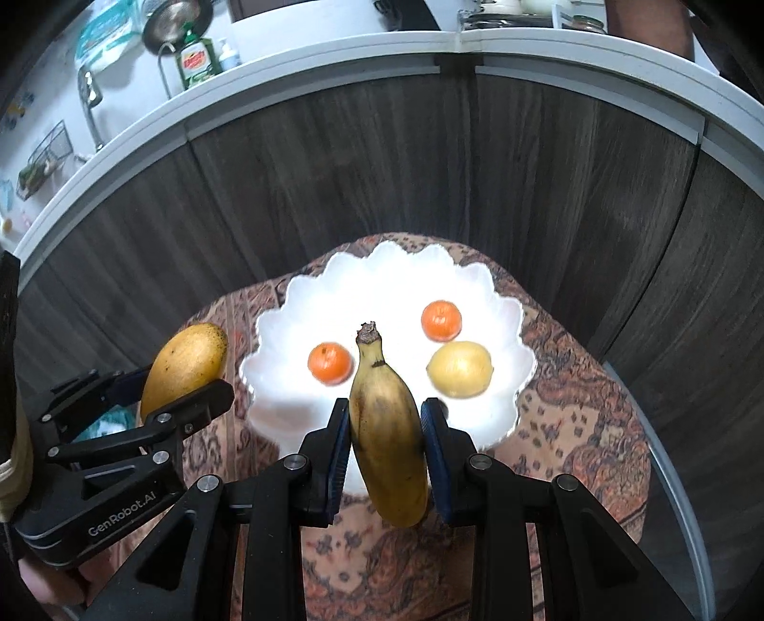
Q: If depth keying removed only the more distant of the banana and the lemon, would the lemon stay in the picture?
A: No
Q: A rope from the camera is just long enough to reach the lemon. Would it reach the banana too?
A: Yes
